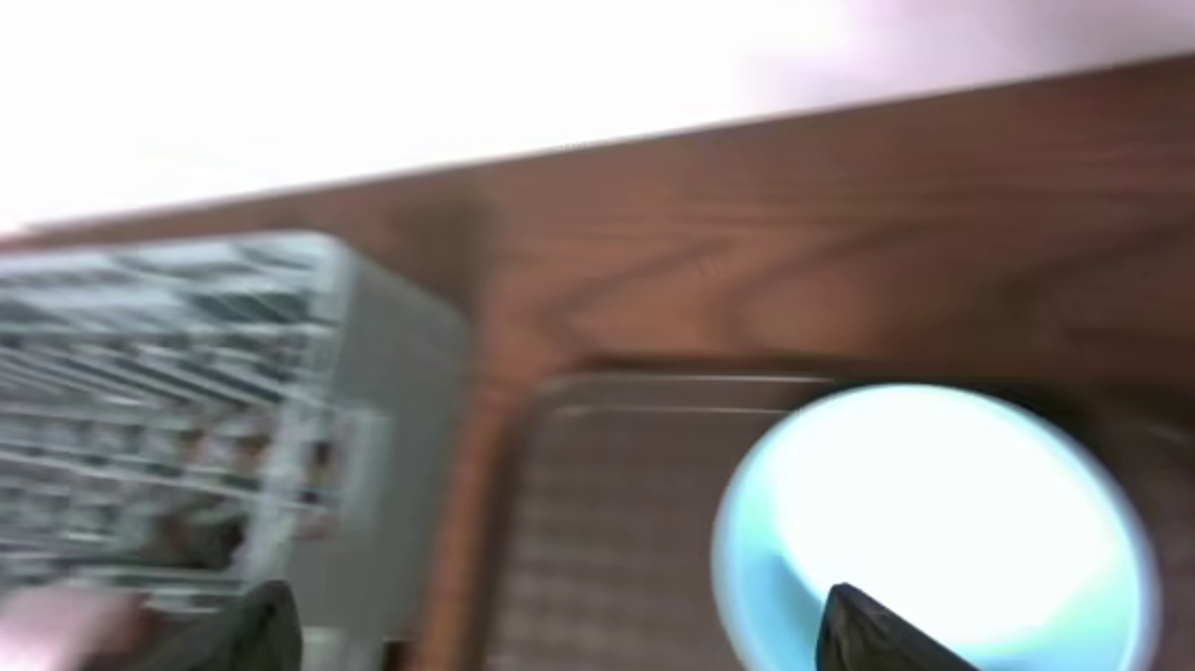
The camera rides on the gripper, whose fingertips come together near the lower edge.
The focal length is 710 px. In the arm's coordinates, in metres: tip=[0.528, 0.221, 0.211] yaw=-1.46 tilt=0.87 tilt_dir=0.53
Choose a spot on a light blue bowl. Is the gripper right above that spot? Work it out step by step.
Light blue bowl: at (1074, 669)
Where the gripper would land: (768, 645)
Error right in the image ≈ 0.086 m
Error up in the image ≈ -0.007 m
Image right, in the arm's axes = (cos(yaw), sin(yaw)) = (cos(-1.46), sin(-1.46)) = (0.111, -0.994)
Image up, in the arm's axes = (-sin(yaw), cos(yaw)) = (0.994, 0.111)
Move = error right × image right + error up × image up = 0.086 × (0.111, -0.994) + (-0.007) × (0.994, 0.111) = (0.003, -0.086) m
Target = tip + move = (0.528, 0.221) + (0.003, -0.086) = (0.531, 0.135) m
Distance to move = √(0.003² + (-0.086)²) = 0.086 m
Lined up (within 0.02 m)? 0.086 ≥ 0.02, so no
